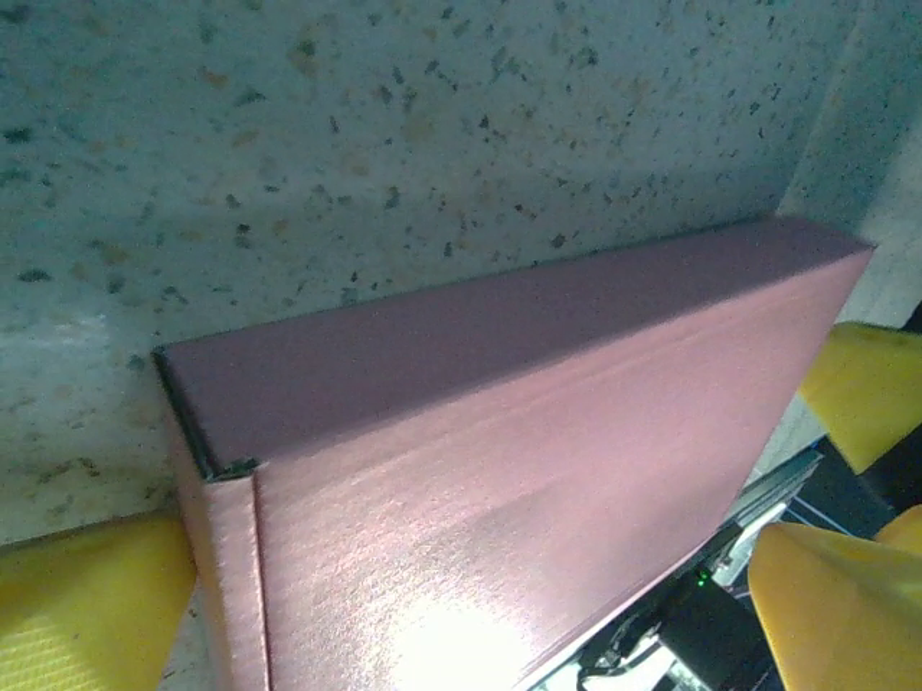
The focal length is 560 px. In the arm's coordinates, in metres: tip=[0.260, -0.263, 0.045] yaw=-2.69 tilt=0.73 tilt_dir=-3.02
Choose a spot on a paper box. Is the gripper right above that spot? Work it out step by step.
Paper box: pixel (476, 475)
Spot straight below the gripper: (448, 528)
Gap right in the image ≈ 0.006 m
Gap up in the image ≈ 0.010 m
Image right, in the arm's axes = (cos(yaw), sin(yaw)) = (cos(-2.69), sin(-2.69)) = (-0.900, -0.436)
Image up, in the arm's axes = (-sin(yaw), cos(yaw)) = (0.436, -0.900)
Move = gap right × image right + gap up × image up = 0.006 × (-0.900, -0.436) + 0.010 × (0.436, -0.900) = (-0.001, -0.012) m
Goal = tip + move = (0.260, -0.263) + (-0.001, -0.012) = (0.259, -0.275) m
Distance to move = √((-0.001)² + (-0.012)²) = 0.012 m
Lined up (within 0.02 m)? 0.012 < 0.02, so yes
